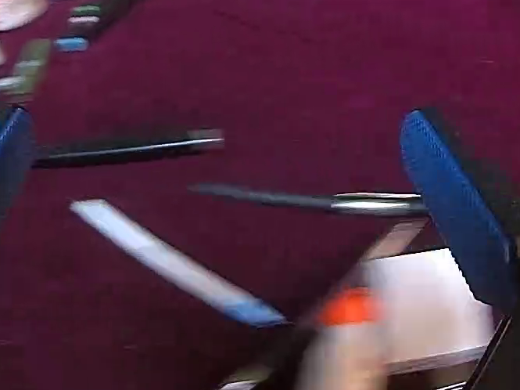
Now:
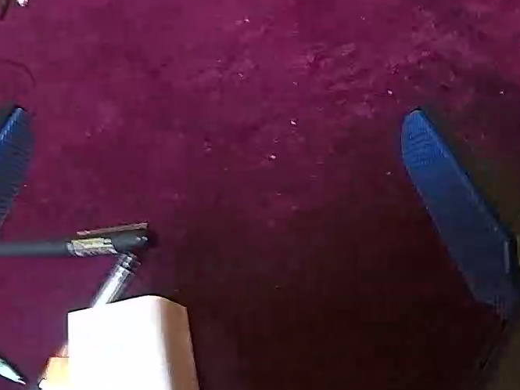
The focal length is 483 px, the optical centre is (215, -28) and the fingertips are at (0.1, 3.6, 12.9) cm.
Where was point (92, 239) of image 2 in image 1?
[363, 199]
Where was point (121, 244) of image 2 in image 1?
[400, 208]
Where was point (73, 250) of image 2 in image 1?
[336, 206]
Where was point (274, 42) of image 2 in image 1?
[509, 87]
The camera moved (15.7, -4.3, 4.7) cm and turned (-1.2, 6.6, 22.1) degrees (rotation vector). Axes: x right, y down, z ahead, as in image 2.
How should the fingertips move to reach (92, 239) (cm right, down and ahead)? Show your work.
Match in image 1: (363, 199)
Lens distortion: too large to triangulate
Estimated depth ≈ 20.4 cm
Right of the camera ≈ -6.0 cm
Down from the camera ≈ 13.0 cm
From the fingertips = (right, down, depth) − fingertips = (-6.0, 13.0, 20.4) − (0.1, 3.6, 12.9) = (-6.1, 9.4, 7.5) cm
Between the fingers? no
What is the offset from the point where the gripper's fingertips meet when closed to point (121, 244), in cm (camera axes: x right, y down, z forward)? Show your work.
Match in image 1: (400, 208)
Lens distortion: too large to triangulate
Estimated depth ≈ 19.6 cm
Right of the camera ≈ -4.4 cm
Down from the camera ≈ 12.7 cm
From the fingertips = (right, down, depth) − fingertips = (-4.4, 12.7, 19.6) − (0.1, 3.6, 12.9) = (-4.5, 9.1, 6.7) cm
Between the fingers? no
